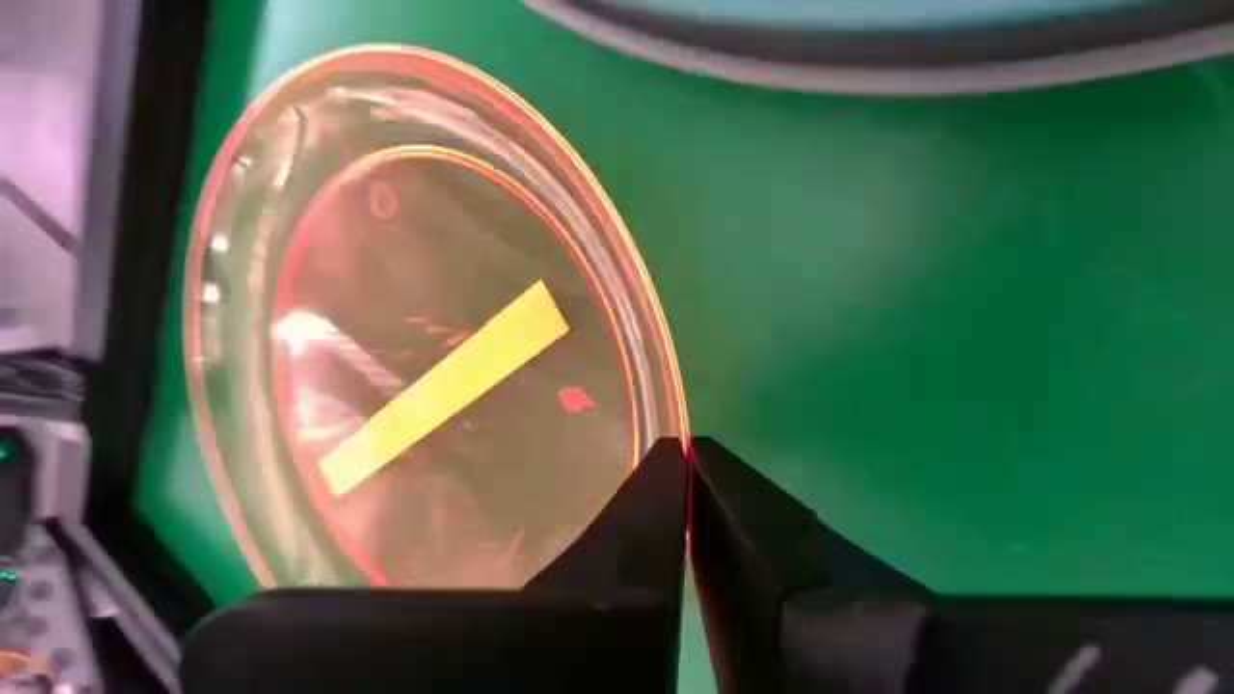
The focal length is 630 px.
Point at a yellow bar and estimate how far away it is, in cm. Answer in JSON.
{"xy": [525, 328], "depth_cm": 14.2}
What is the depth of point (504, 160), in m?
0.139
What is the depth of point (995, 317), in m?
0.104
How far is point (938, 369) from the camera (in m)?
0.109
